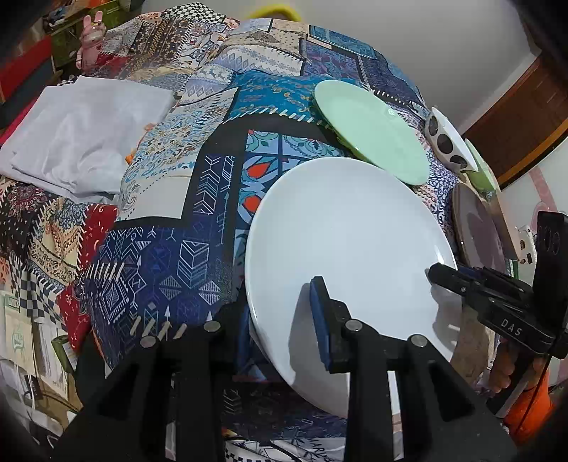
the spot at pixel <298, 71> depth estimate:
0.40 m
shallower of the spot at pixel <366, 160> and the spot at pixel <398, 92>:
the spot at pixel <366, 160>
camera depth of the spot at pixel <372, 99>:
0.27 m
depth reading for the spot at pixel <121, 122>:
0.28 m
lens-to-spot at pixel <102, 238> distance:
0.19 m
viewer distance to the spot at pixel <131, 79>:
0.30 m
